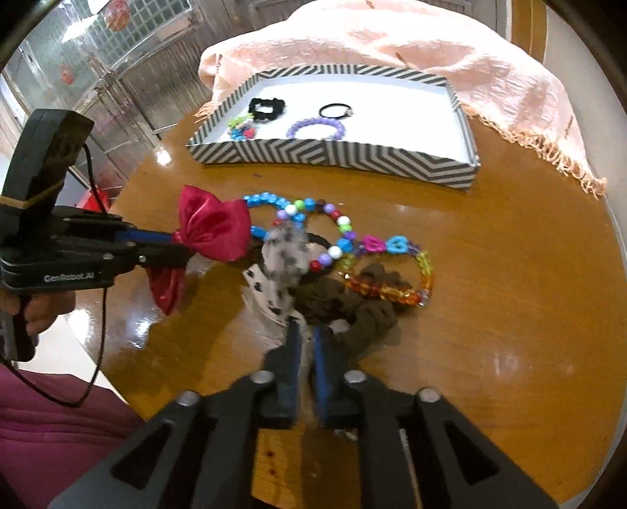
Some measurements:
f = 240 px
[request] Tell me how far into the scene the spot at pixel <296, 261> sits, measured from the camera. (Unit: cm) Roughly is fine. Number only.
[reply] 14
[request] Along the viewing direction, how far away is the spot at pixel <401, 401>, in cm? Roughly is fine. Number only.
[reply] 7
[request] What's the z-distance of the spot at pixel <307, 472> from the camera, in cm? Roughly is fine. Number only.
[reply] 12
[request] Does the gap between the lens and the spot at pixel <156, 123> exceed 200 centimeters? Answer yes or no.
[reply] no
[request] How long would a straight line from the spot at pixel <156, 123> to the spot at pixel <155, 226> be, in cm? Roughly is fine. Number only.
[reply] 116
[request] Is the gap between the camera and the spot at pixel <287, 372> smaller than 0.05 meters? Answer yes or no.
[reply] no
